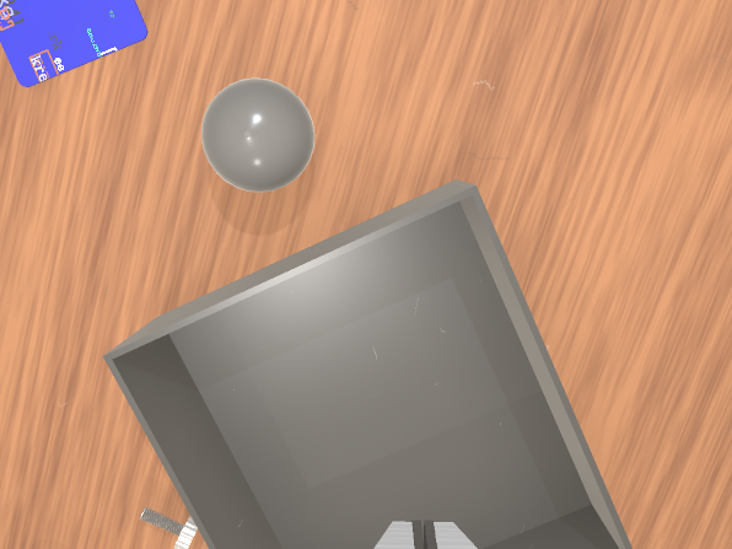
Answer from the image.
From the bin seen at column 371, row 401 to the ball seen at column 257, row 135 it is 12 centimetres.
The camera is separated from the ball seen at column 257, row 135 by 21 centimetres.
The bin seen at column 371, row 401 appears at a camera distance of 26 centimetres.
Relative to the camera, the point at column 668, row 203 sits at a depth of 25 centimetres.
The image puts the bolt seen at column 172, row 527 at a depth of 27 centimetres.
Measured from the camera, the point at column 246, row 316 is 26 centimetres away.
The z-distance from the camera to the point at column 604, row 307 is 26 centimetres.
